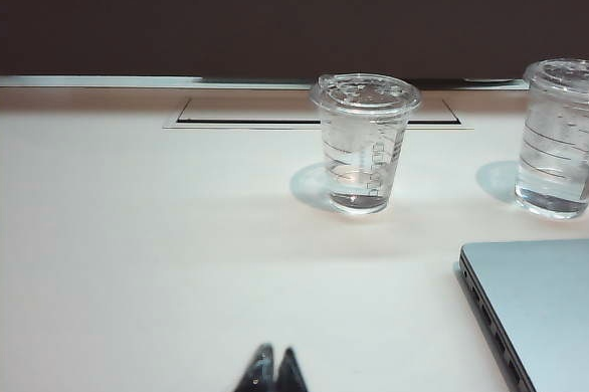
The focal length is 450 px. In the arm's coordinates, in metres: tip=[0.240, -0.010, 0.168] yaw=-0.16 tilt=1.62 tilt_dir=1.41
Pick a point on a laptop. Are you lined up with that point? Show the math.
Laptop: pixel (555, 323)
Spot straight below the gripper: below the picture
Error right in the picture: about 0.150 m
Error up in the picture: about 0.147 m
Picture right, in the arm's axes = (cos(yaw), sin(yaw)) = (cos(-0.16), sin(-0.16)) = (0.987, -0.159)
Picture up, in the arm's axes = (-sin(yaw), cos(yaw)) = (0.159, 0.987)
Move = error right * picture right + error up * picture up = 0.150 * (0.987, -0.159) + 0.147 * (0.159, 0.987) = (0.171, 0.121) m
Target = tip + move = (0.240, -0.010) + (0.171, 0.121) = (0.411, 0.111) m
Length of the move = sqrt(0.171^2 + 0.121^2) = 0.209 m
Lined up (within 0.02 m)? 0.209 >= 0.02, so no
